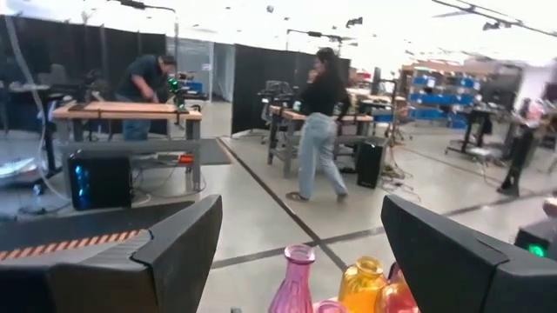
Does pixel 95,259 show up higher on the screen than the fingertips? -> no
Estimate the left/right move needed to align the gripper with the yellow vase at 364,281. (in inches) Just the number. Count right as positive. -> 3.8
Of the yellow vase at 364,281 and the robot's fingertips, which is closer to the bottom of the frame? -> the yellow vase at 364,281
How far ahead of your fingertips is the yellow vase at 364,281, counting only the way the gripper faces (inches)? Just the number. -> 7.4
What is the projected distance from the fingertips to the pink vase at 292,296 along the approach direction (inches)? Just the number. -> 5.3
